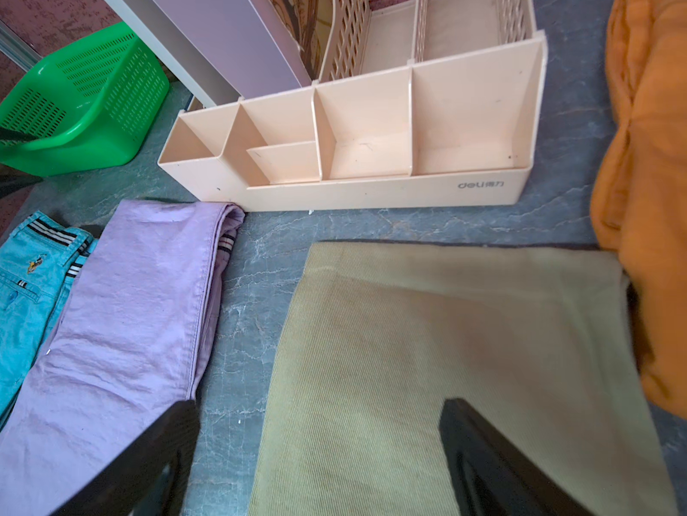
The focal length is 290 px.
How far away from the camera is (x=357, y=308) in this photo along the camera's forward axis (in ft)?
0.80

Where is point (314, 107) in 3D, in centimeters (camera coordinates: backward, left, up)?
(-25.6, 2.7, 12.5)

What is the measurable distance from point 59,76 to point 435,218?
32.46 inches

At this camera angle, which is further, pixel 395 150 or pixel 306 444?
pixel 395 150

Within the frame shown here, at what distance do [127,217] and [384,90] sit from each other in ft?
1.20

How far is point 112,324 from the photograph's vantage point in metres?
0.31

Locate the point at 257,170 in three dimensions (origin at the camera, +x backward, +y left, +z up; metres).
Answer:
(-0.307, 0.095, 0.090)

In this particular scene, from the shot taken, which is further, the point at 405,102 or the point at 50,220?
the point at 50,220

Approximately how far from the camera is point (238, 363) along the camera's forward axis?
0.892 feet

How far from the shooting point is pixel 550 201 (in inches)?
10.05

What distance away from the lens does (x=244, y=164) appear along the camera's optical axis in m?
0.29

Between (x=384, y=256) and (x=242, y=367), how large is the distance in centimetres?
16.6

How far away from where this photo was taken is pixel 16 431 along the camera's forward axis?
28.2 cm

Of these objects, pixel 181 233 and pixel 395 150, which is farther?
pixel 181 233

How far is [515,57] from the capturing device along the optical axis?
0.695ft

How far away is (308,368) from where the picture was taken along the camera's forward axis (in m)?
0.22

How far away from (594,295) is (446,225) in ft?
0.36

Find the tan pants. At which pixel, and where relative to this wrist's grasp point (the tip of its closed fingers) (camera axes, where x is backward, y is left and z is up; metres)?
(442,335), offset (-0.126, -0.081, -0.003)
